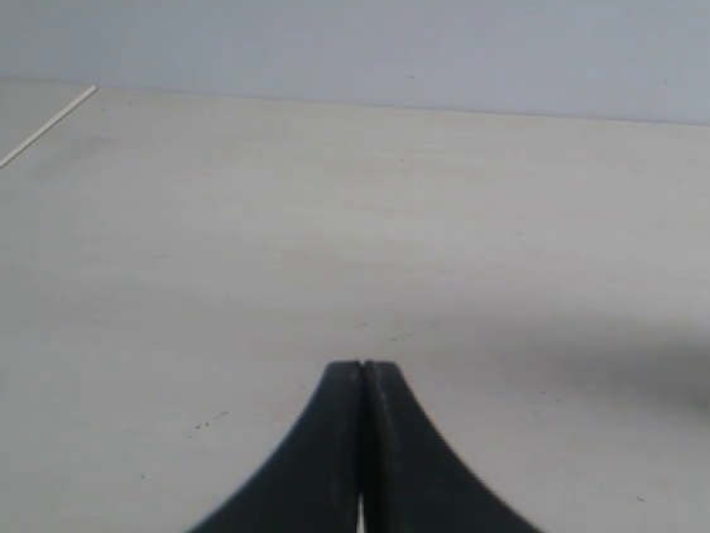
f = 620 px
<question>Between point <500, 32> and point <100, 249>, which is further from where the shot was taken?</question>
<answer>point <500, 32></answer>
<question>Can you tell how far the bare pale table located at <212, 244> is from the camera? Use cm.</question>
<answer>45.8 cm</answer>
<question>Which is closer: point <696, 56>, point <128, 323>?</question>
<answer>point <128, 323></answer>
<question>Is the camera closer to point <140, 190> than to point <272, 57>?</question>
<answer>yes</answer>
